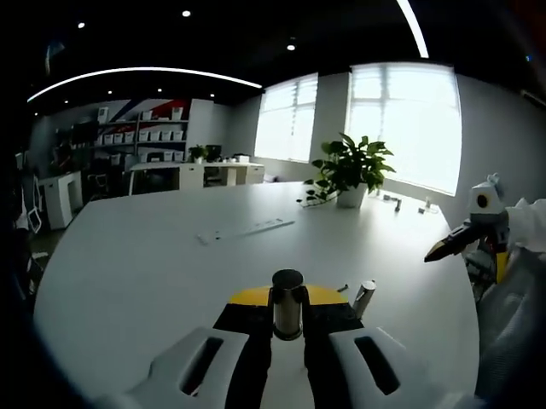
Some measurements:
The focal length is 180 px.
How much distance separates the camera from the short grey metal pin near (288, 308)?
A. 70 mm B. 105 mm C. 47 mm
B.
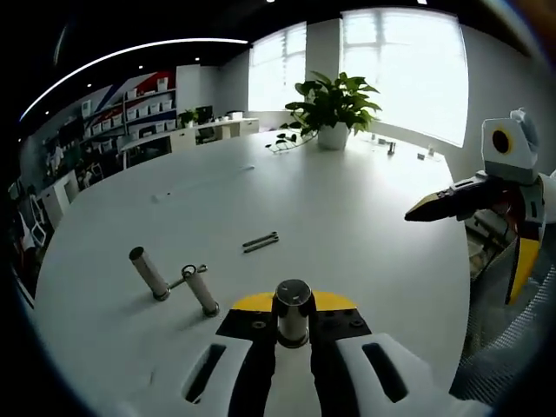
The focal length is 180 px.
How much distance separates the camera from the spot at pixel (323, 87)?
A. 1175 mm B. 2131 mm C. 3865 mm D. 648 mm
D.
